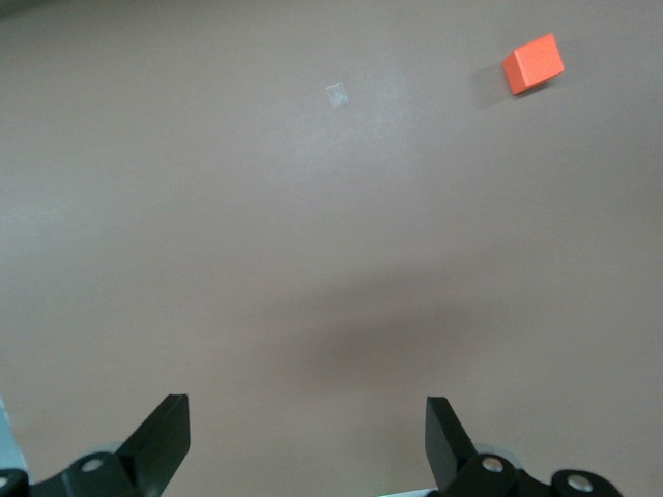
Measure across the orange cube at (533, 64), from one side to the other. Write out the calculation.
True size ~ 5.2 cm
Edge pixels: (524, 44), (541, 82)
Size in pixels = sqrt((541 - 524)**2 + (82 - 44)**2) = 42 px
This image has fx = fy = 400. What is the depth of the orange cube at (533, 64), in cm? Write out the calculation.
Depth = focal length * true size / size in pixels = 400 * 5.2 / 42 = 49.5 cm
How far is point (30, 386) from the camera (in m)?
0.678
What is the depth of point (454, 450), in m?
0.115
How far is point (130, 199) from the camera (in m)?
0.613
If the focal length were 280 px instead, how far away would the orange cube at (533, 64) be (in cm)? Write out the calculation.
Depth = focal length * true size / size in pixels = 280 * 5.2 / 42 = 34.7 cm
